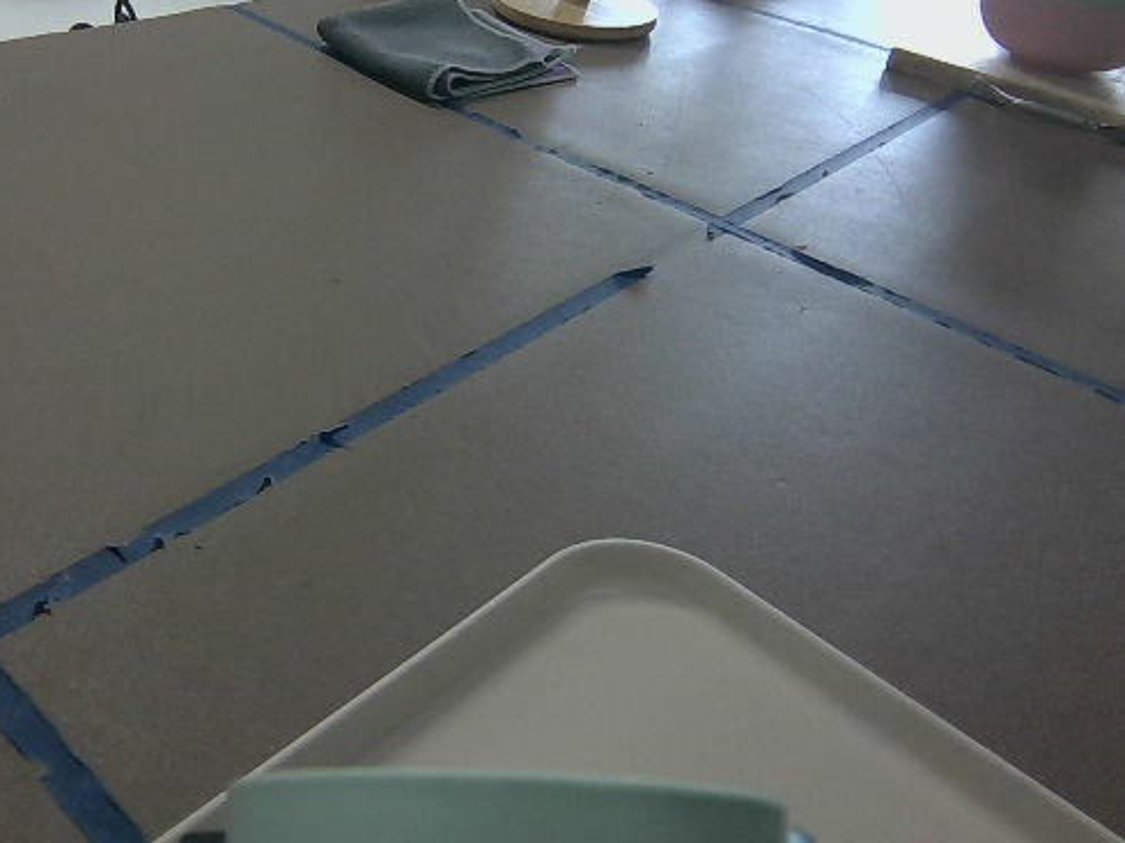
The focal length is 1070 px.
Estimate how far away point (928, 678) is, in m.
0.292
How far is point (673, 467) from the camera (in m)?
0.360
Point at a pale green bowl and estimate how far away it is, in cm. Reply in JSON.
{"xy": [363, 802], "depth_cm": 12.0}
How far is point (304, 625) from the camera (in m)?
0.285
